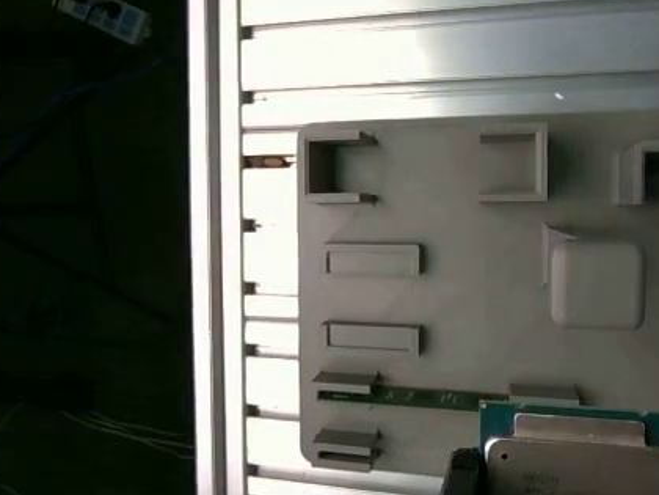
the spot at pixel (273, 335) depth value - 38.4 cm
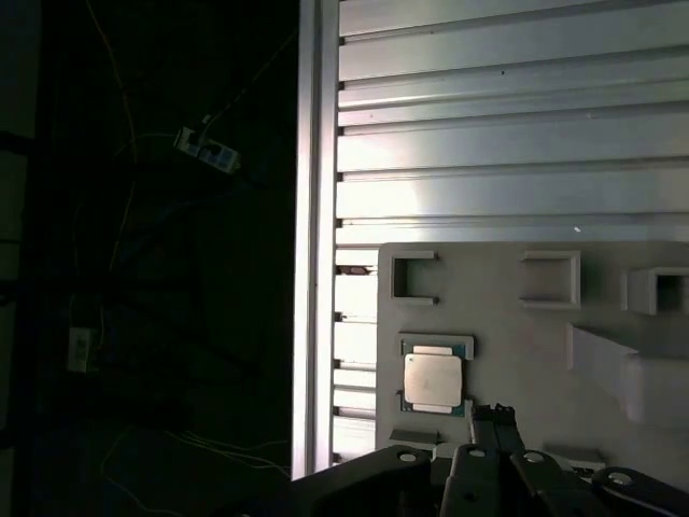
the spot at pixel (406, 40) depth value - 34.3 cm
